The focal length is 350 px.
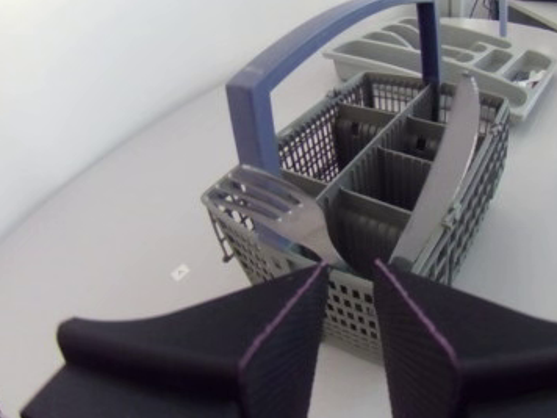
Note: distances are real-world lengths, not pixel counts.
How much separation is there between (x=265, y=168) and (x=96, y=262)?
0.345 metres

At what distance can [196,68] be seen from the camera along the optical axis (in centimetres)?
68.1

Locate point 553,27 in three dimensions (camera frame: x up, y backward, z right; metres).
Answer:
(0.576, -0.753, 0.832)

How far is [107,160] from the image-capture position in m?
0.597

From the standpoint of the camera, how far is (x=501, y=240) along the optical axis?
11.13 inches

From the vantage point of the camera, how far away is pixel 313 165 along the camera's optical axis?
316 millimetres

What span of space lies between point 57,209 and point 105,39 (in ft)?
0.985

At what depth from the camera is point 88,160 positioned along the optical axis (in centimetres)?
60.4

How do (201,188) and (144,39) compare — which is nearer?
(201,188)

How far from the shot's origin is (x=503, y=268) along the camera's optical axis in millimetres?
261

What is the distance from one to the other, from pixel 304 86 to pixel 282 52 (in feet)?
1.624

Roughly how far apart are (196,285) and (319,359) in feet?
0.478

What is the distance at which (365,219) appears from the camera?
224 mm

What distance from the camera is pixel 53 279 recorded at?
0.398 metres

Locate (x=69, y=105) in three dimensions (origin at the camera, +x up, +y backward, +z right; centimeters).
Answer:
(17.2, -53.9, -38.4)

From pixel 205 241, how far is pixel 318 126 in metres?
0.177

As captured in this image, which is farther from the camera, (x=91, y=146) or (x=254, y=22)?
(x=254, y=22)

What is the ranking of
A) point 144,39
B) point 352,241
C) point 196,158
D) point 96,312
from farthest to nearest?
point 144,39
point 196,158
point 96,312
point 352,241

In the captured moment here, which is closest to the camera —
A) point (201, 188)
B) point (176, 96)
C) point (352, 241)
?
point (352, 241)

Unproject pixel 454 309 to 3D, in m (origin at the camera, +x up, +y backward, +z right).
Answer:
(-0.020, -0.060, 0.033)

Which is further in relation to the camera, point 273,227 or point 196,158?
point 196,158

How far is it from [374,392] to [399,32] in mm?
680

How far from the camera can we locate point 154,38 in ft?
1.951
